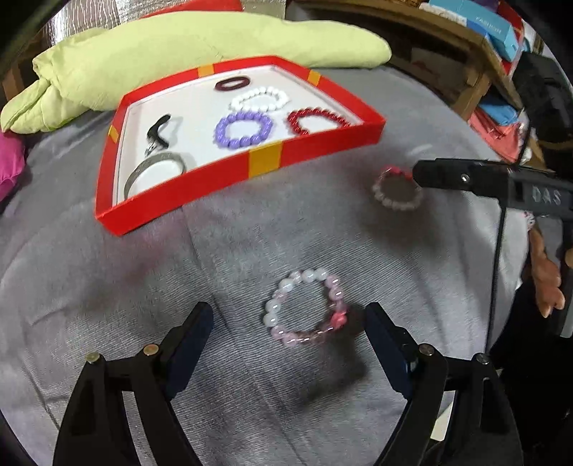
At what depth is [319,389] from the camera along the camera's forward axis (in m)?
0.103

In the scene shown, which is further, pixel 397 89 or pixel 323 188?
pixel 397 89

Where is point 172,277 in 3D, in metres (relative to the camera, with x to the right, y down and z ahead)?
(-0.072, 0.019, 0.125)

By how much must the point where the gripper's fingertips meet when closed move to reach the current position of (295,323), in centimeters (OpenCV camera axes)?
(0.5, 0.8, -1.2)

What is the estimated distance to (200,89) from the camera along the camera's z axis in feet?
0.803

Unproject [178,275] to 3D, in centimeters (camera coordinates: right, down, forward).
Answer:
(-6.7, 1.8, 12.6)

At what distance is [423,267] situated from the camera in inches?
5.44

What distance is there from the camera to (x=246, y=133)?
187 millimetres

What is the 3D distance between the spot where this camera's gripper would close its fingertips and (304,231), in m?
0.048

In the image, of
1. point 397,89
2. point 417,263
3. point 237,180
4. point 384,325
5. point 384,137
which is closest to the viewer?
point 384,325

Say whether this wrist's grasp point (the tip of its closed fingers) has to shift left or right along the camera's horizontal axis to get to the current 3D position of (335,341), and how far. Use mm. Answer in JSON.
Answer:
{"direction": "right", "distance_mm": 28}

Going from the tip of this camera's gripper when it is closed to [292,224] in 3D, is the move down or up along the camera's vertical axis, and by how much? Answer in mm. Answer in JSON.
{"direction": "up", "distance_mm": 49}

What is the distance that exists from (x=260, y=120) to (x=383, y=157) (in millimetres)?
127

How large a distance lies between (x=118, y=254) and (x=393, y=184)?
0.233 meters

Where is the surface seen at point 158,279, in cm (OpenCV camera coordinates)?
(-8.2, 2.1, 12.3)

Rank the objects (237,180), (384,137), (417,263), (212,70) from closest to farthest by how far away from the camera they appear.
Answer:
(417,263) < (237,180) < (384,137) < (212,70)

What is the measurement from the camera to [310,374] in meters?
0.106

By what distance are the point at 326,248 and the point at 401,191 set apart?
0.310ft

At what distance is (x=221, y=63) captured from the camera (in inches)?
10.00

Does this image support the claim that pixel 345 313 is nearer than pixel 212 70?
Yes

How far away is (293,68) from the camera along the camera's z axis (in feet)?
0.842

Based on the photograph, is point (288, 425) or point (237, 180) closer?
point (288, 425)

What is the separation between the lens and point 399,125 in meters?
0.234

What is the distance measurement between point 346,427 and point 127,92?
0.472 metres

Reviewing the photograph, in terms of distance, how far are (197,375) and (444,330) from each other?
16.4cm

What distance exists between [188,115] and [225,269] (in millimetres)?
201

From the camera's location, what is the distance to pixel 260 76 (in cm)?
26.9
